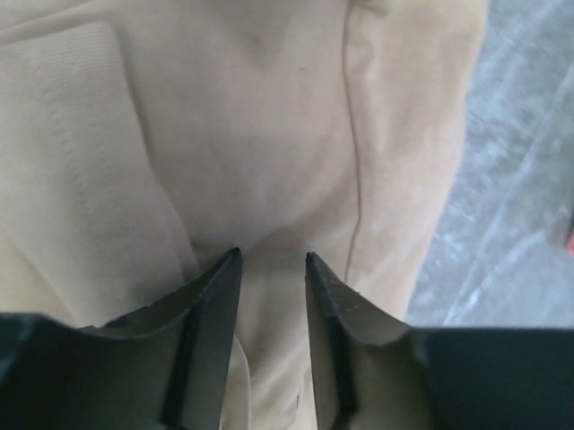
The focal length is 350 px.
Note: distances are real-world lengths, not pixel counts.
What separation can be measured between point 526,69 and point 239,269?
0.724ft

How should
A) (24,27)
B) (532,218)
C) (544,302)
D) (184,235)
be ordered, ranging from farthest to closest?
(544,302) > (532,218) > (184,235) > (24,27)

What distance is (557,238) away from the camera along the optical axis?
0.36m

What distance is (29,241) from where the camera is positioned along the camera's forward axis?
107mm

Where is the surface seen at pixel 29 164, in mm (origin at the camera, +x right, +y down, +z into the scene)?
(-73, -15, 99)

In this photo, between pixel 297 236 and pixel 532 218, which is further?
pixel 532 218

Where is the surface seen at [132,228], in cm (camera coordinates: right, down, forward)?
(-5.2, 0.4, 12.0)

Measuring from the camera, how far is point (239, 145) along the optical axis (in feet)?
0.44

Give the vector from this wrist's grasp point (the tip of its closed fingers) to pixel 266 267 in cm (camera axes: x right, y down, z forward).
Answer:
(-0.3, 0.5, 0.8)

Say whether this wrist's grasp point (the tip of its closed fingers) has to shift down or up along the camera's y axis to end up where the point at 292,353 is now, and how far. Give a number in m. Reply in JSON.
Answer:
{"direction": "down", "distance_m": 0.050}

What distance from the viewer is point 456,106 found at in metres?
0.16

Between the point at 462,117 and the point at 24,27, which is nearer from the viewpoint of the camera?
the point at 24,27

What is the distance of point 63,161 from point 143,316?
0.188 feet

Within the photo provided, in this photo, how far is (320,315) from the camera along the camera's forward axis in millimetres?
90

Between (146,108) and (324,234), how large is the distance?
0.09m

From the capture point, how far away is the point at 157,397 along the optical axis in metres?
0.06

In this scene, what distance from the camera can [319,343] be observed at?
9.1cm

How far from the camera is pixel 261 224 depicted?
5.84 inches

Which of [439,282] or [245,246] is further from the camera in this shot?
[439,282]

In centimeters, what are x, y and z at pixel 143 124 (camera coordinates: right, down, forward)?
(-4.6, -3.0, 11.4)

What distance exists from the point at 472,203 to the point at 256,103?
183 mm

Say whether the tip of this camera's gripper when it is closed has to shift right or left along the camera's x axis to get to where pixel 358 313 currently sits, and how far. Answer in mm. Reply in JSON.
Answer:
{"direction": "right", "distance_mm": 23}

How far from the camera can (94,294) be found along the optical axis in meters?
0.12

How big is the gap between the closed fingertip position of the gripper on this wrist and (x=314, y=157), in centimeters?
4.7

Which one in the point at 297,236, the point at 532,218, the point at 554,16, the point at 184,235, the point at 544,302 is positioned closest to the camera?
the point at 184,235

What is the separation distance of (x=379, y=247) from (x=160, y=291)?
10.5cm
